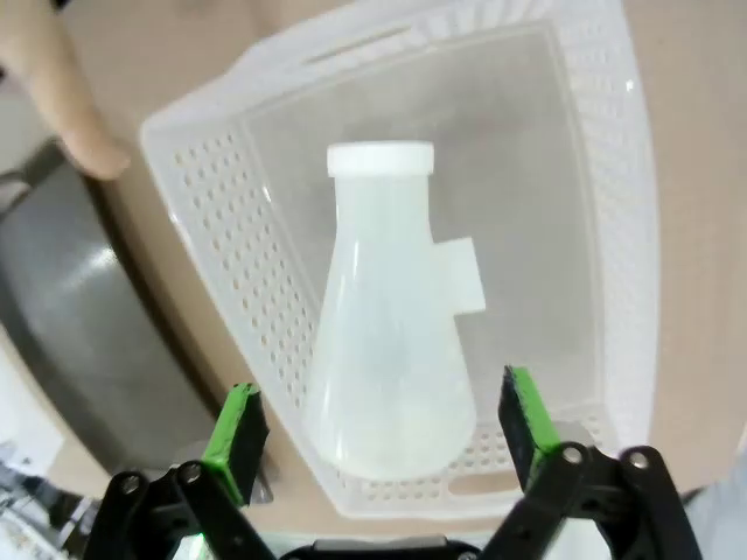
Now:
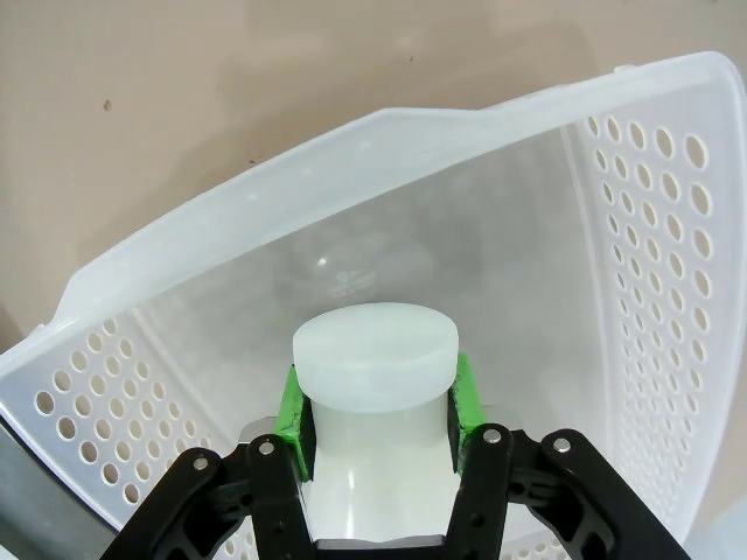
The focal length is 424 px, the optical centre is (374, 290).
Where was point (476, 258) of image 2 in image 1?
[487, 126]
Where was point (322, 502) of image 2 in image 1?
[349, 257]
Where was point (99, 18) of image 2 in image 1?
out of view
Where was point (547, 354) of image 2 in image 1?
[536, 216]
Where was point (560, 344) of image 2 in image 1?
[546, 211]
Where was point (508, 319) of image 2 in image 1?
[506, 178]
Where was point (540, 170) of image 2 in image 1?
[535, 74]
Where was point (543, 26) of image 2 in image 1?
out of view
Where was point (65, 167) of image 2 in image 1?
[220, 28]
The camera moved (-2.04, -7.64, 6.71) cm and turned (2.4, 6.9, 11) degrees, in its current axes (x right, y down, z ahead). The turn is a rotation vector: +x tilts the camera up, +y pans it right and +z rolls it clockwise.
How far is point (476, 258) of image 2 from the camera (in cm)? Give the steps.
Match in image 1: (487, 126)
Lens distortion: too large to triangulate
Depth ≈ 15.5 cm
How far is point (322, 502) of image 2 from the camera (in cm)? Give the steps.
Match in image 1: (349, 257)
Lens distortion: too large to triangulate
Depth ≈ 13.4 cm
